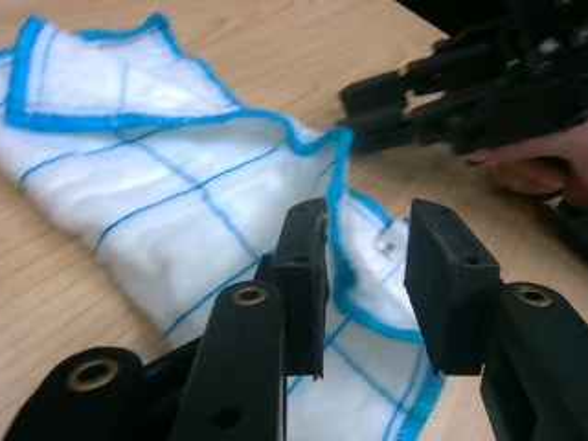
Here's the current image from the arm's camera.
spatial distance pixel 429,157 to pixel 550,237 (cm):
9.8
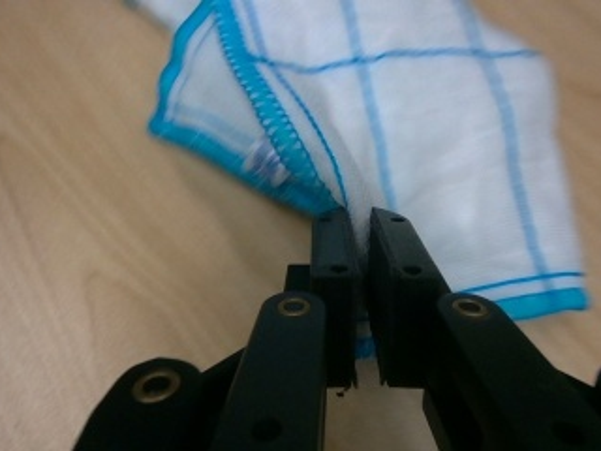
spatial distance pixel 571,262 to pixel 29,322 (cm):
16.9
